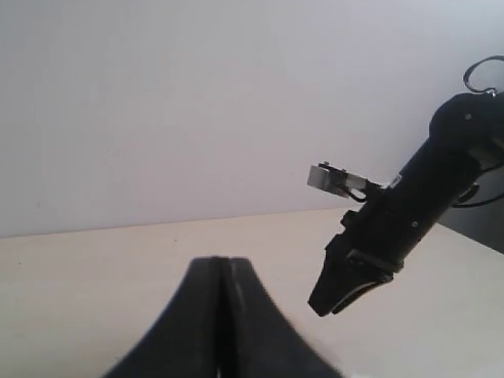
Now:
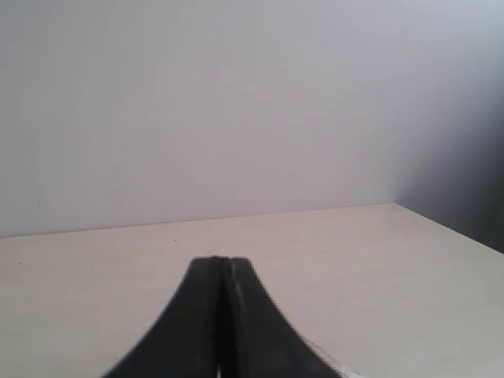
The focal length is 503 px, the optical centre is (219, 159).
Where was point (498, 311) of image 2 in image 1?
[499, 312]
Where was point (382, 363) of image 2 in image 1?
[383, 363]
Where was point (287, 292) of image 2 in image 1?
[287, 293]
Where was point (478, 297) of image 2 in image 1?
[479, 298]
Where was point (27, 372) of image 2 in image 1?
[26, 372]
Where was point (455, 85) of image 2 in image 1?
[455, 86]
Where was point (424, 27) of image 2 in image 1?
[424, 27]
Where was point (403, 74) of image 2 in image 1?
[403, 74]
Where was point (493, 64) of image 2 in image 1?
[493, 64]
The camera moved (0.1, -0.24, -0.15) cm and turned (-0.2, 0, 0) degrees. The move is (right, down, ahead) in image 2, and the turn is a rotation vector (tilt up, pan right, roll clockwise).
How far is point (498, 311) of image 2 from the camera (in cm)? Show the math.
Same point in image 1: (499, 312)
Lens distortion: small
Without the rotation = (499, 312) rotated by (0.2, 0, 0) degrees = (499, 310)
Shift in x = 499 - 498 = 1 px, too small to triangulate
Depth ≈ 71.3 cm
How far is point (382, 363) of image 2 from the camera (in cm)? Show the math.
Same point in image 1: (383, 363)
Lens distortion: small
Without the rotation = (383, 363) rotated by (0.2, 0, 0) degrees = (383, 361)
Shift in y = 361 - 363 = -2 px, too small to triangulate
Depth ≈ 55.1 cm
